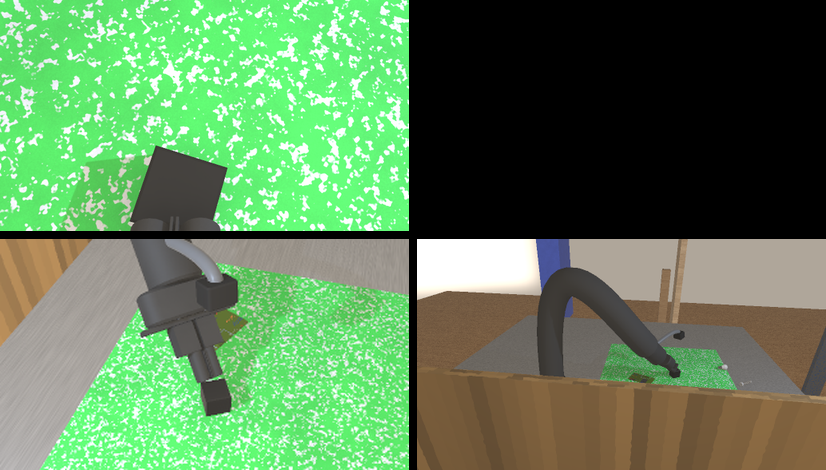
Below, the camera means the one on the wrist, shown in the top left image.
In the depth comparison of pixel 165,127 and the cube at 178,188, the closer one is the cube at 178,188.
Straight-line distance, pixel 65,220 to pixel 343,152: 5 inches.
Along the camera's viewing axis, pixel 65,220 is 6 inches out.
